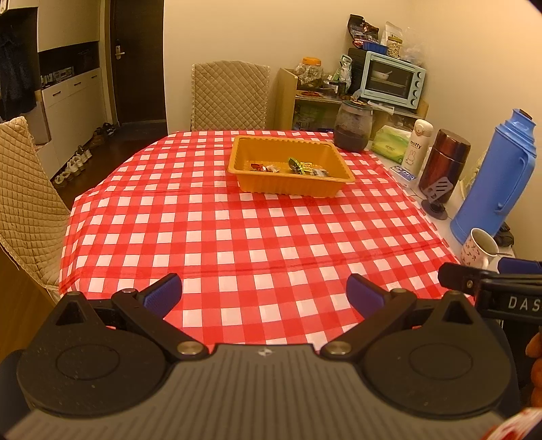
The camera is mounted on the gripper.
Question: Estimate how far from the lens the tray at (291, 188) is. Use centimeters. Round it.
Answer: 55 cm

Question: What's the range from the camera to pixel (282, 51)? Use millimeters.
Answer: 1340 mm

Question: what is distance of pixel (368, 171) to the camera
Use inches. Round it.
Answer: 27 in

